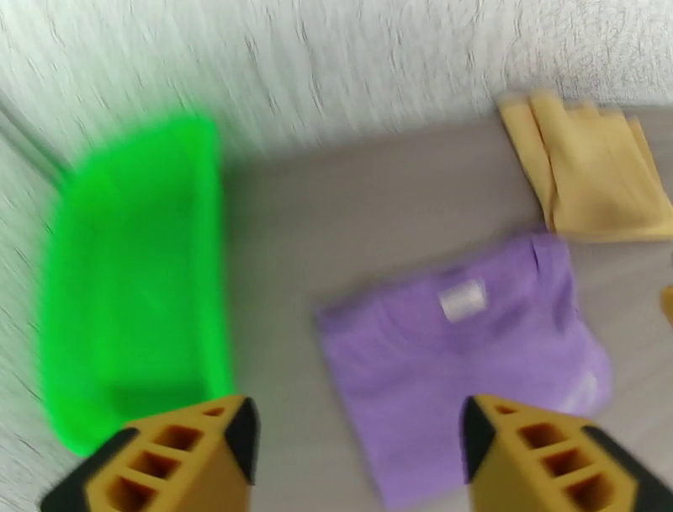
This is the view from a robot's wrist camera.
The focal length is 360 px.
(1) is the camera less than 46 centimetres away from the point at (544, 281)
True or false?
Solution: true
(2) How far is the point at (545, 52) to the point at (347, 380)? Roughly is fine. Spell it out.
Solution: forty-five centimetres
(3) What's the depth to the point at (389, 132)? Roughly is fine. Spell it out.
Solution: forty-two centimetres
